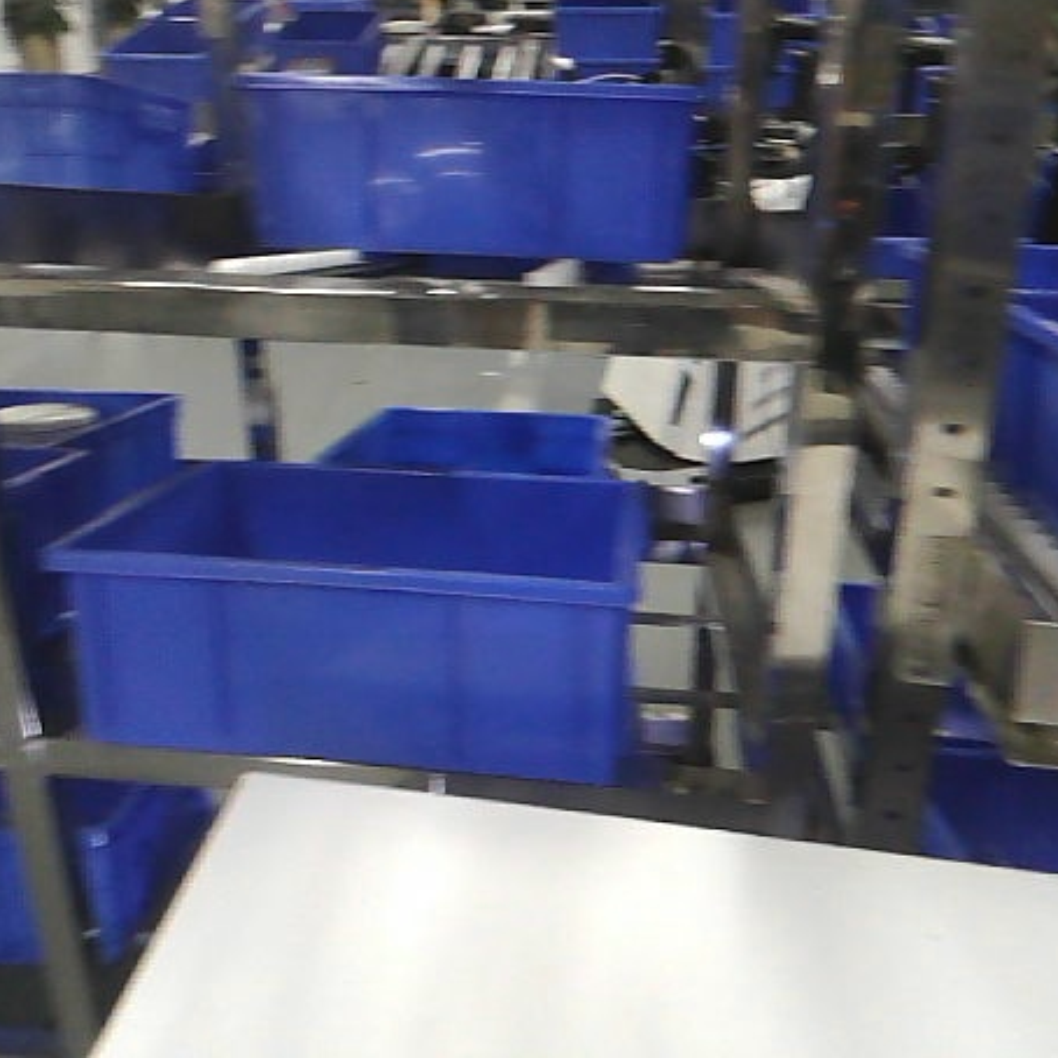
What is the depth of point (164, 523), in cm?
116.0
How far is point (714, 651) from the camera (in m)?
1.246
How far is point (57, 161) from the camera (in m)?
1.235
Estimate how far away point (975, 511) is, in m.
1.021
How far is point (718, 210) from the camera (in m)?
1.429
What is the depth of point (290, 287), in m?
0.800
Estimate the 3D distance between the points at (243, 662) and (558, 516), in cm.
40.7
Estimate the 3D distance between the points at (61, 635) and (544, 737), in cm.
40.3
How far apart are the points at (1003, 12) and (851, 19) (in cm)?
9.6
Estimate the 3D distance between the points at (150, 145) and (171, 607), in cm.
76.9
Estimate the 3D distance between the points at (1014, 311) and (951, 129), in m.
0.435
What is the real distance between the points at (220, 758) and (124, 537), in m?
0.251
